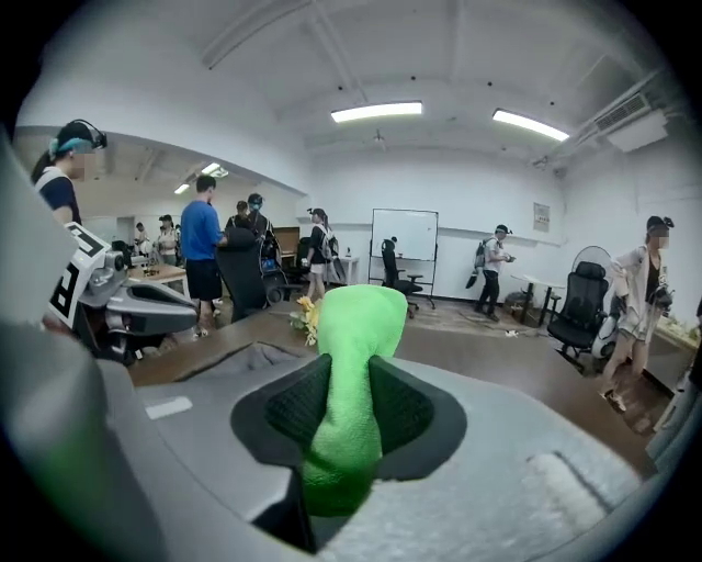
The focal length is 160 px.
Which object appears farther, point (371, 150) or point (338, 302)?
point (371, 150)

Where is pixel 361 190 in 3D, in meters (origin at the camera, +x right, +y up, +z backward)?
(0.186, 1.735, -3.216)

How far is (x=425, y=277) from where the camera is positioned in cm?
306.9

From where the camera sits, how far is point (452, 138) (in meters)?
2.256

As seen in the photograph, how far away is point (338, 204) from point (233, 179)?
132.78 inches

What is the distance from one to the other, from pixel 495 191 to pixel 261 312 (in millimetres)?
3972

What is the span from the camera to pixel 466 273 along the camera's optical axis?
2.882 metres

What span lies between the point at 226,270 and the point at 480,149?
169.81 inches

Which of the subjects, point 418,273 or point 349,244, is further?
point 349,244

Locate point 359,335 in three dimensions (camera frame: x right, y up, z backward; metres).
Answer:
(0.004, -0.039, -0.101)

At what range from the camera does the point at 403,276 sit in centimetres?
317.8

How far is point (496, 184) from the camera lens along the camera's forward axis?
7.706ft

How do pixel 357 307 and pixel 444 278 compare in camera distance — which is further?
pixel 444 278

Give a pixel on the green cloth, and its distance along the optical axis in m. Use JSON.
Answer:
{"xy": [351, 328], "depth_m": 0.104}

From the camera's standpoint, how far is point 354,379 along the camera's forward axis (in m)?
0.086

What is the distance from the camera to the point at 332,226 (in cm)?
360.5

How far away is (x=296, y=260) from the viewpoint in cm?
388.1

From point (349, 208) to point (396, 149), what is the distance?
155.9cm
